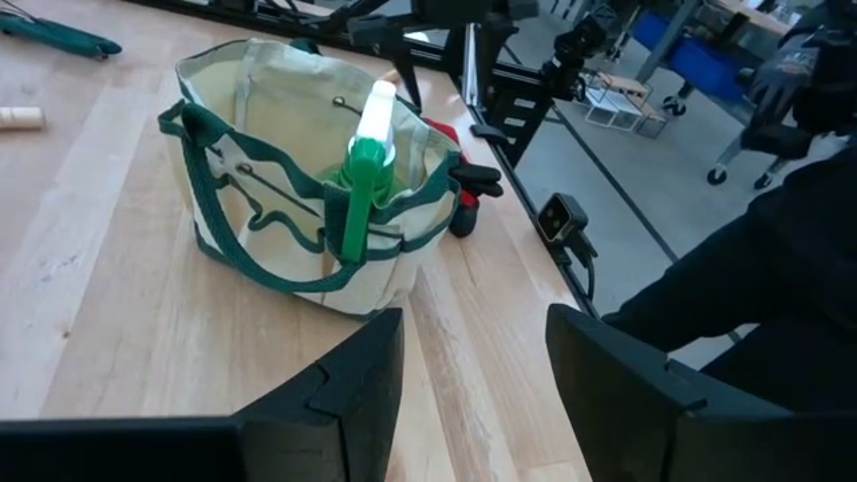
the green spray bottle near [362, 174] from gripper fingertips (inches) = 4.4
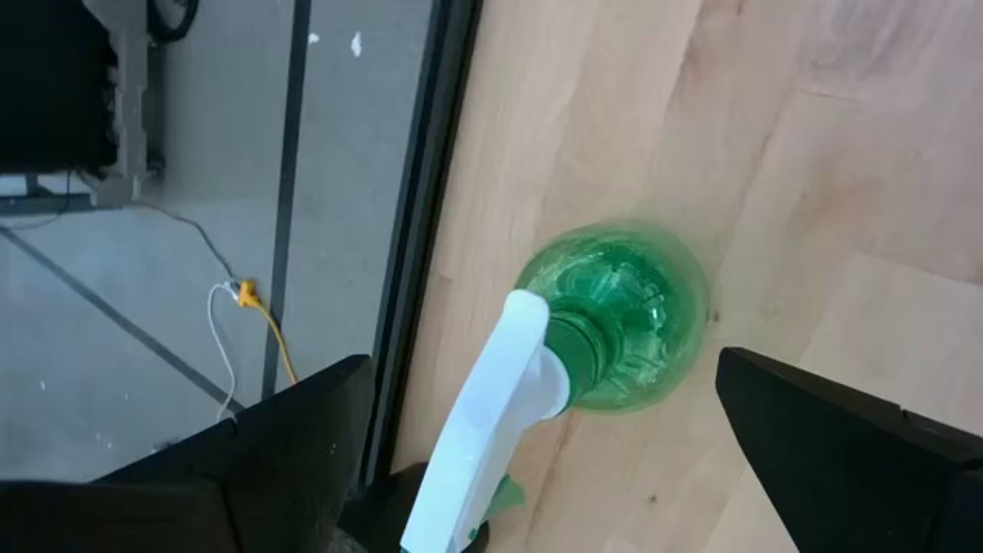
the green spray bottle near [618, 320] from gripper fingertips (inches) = 3.4
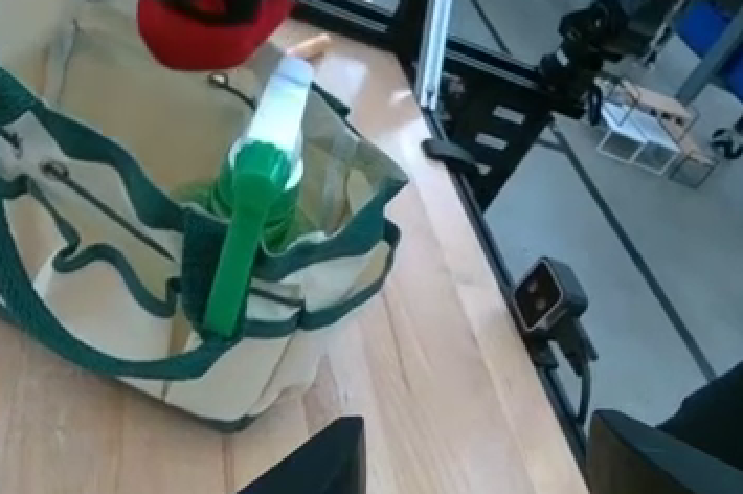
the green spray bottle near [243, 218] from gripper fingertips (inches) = 5.0
